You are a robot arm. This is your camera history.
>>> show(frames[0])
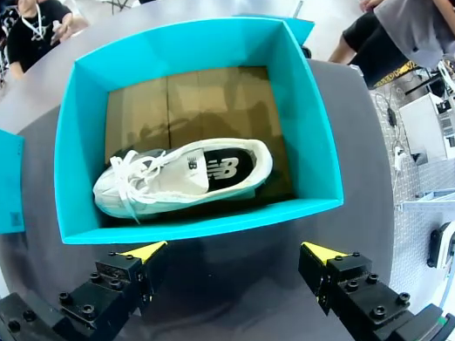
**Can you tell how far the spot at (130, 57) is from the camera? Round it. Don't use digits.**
Twenty-five centimetres.

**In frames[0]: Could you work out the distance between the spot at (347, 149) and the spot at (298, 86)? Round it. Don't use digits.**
Twenty-one centimetres.

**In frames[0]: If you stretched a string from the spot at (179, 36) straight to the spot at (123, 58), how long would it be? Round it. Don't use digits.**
Eleven centimetres.

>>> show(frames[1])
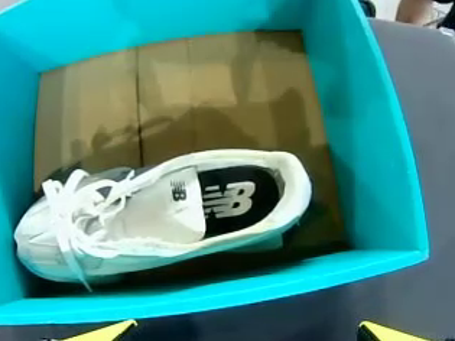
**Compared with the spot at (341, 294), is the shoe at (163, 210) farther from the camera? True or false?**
False.

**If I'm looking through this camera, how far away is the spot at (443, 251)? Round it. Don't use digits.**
Thirty-one centimetres.

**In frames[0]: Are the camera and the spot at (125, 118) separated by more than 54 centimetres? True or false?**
False.

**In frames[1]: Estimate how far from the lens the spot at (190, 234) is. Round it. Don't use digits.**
Twenty-two centimetres.

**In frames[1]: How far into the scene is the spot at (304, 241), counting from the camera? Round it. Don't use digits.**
Thirty-one centimetres.

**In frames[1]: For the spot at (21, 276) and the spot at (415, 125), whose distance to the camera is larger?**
The spot at (415, 125).

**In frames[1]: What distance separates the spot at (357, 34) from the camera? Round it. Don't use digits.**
Twenty-three centimetres.

